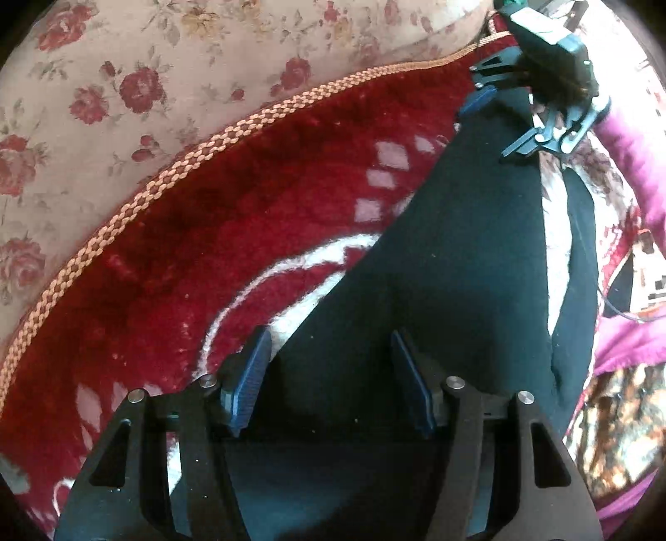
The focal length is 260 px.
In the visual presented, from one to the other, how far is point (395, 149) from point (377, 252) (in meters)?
0.088

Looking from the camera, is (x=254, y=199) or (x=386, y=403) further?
(x=254, y=199)

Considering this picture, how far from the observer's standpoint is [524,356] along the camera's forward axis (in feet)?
0.369

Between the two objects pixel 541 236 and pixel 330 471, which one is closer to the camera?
pixel 330 471

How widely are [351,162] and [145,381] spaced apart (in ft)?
0.592

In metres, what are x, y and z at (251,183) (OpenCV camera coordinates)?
(-0.044, -0.050, 0.134)

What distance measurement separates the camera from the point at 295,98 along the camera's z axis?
132mm

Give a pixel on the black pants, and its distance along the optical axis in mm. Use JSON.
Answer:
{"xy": [458, 266], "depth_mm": 135}

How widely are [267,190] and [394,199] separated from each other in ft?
0.260

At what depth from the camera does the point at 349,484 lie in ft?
0.298

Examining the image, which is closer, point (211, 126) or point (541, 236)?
point (211, 126)

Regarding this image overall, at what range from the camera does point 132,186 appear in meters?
0.091

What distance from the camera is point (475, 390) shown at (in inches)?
2.68

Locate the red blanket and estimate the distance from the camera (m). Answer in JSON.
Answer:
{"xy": [250, 200], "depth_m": 0.134}

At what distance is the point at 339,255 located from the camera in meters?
0.139

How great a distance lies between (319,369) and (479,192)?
0.527 feet

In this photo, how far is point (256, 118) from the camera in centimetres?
12.3

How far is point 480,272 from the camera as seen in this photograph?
0.134 metres

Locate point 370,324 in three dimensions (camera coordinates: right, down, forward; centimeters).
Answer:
(2.0, 2.6, 12.4)
